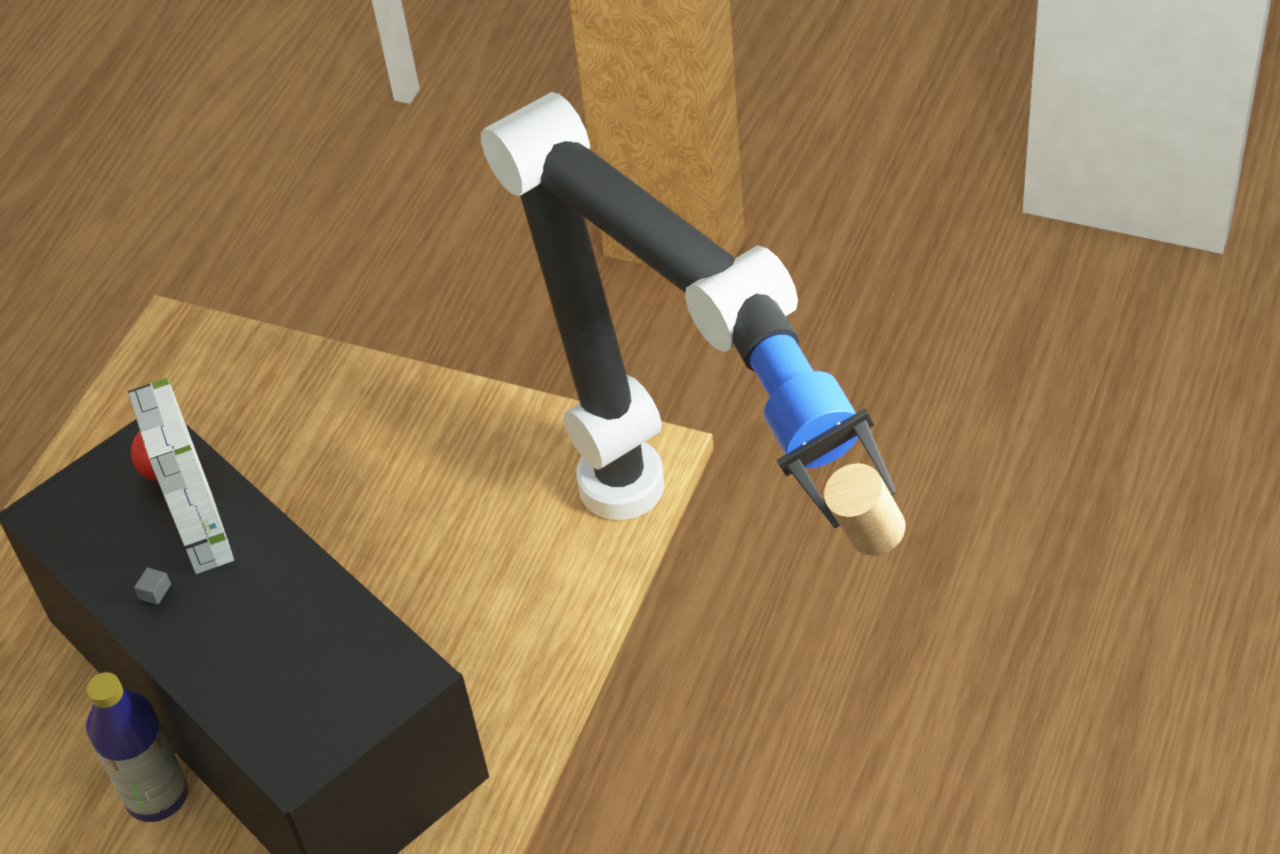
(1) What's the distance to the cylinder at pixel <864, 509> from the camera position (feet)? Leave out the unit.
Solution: 6
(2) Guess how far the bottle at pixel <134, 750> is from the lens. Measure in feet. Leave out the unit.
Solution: 7
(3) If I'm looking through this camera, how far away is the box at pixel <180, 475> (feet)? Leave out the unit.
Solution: 6
